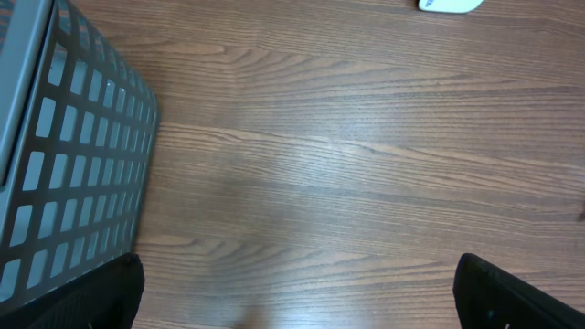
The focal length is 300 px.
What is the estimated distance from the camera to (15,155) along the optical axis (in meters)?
0.171

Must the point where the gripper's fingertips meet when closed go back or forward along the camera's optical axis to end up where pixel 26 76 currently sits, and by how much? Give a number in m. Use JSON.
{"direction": "forward", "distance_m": 0.072}

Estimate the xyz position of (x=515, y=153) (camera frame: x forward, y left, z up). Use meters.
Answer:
(0.444, -0.335, 0.017)

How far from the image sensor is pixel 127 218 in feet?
1.232

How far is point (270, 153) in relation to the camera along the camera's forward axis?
1.428 feet

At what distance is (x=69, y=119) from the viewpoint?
218 millimetres

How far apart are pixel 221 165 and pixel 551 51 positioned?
1.747 feet

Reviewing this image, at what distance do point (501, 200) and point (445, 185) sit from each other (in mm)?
88

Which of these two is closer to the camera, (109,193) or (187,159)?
(109,193)

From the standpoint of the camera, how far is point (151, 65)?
43.7cm

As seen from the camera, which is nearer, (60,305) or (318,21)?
(60,305)

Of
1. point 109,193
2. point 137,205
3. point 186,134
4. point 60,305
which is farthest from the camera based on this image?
point 186,134

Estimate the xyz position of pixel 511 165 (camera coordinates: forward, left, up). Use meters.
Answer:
(0.443, -0.328, -0.001)

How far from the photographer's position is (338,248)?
43.2 cm

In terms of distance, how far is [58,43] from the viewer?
0.192 m

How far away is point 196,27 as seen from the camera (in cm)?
44.1

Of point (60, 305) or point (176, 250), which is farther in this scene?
point (176, 250)

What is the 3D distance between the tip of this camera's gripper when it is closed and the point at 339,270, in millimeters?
362

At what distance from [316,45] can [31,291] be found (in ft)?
1.382

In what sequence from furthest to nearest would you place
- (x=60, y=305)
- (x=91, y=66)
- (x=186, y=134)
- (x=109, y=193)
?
(x=186, y=134) > (x=109, y=193) > (x=91, y=66) > (x=60, y=305)

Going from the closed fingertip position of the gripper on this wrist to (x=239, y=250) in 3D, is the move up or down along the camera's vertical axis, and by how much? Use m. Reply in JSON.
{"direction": "down", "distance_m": 0.090}

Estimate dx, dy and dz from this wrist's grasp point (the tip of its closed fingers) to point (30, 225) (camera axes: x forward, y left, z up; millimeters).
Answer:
(104, 177, -7)

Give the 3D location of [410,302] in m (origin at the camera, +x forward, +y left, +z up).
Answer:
(0.431, -0.172, -0.201)

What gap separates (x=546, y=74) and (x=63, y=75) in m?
0.605

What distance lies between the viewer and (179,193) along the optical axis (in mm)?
430

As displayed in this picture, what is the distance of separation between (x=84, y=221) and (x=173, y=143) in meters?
0.185

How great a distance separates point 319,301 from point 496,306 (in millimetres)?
392
